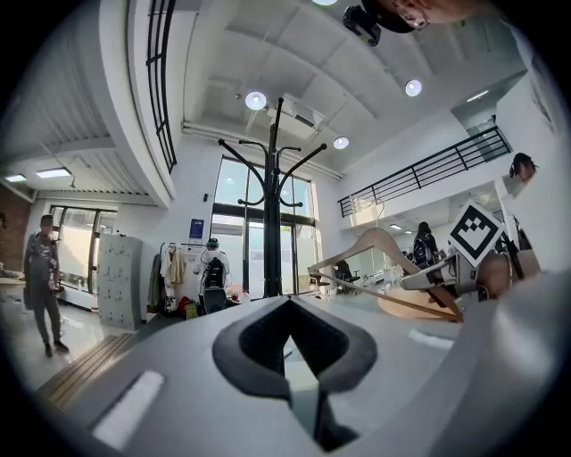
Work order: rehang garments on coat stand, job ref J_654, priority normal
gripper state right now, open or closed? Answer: Looks open, with a gap between the fingers.
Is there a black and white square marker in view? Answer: Yes, there's one on the right side.
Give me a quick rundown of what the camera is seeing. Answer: It's a fisheye view of a bright, high-ceilinged indoor space with large windows and upper levels behind black railings. A black coat stand rises in the middle, with a wooden hanger to its right and clothes hanging in the background. Several people are around, including one standing on the left, and the gripper is at the bottom of the frame.
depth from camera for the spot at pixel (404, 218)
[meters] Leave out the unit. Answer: 3.38
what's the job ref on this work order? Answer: J_654
